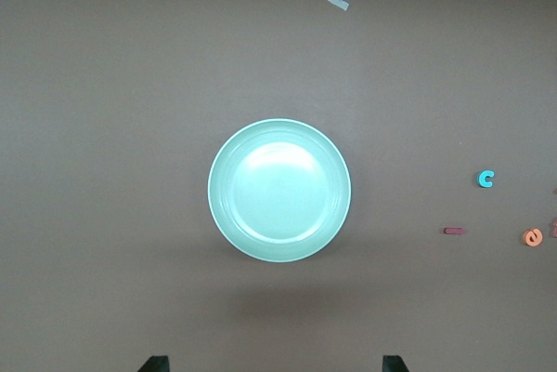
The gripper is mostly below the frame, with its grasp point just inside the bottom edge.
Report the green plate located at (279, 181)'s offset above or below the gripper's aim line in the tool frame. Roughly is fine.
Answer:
up by 0.10 meters
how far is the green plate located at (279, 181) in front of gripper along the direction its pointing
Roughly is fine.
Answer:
0.36 meters
